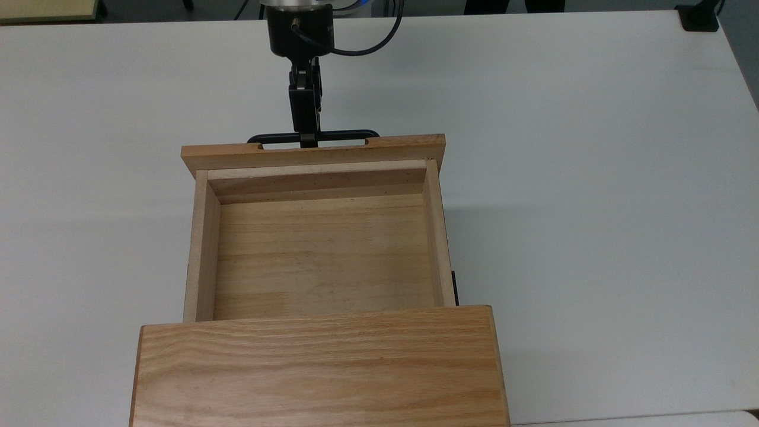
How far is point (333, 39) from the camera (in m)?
0.614
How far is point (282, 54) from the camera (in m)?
0.597
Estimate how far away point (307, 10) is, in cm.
61.2
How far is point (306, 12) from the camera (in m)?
0.609
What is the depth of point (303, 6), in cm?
57.3
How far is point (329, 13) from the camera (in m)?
0.592
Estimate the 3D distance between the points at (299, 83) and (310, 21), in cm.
6.8
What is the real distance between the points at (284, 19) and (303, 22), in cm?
2.1
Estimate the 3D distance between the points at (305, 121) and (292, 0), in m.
0.132
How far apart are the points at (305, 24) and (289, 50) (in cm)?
3.4
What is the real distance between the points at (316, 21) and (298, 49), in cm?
3.6
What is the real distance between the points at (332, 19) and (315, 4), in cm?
3.2
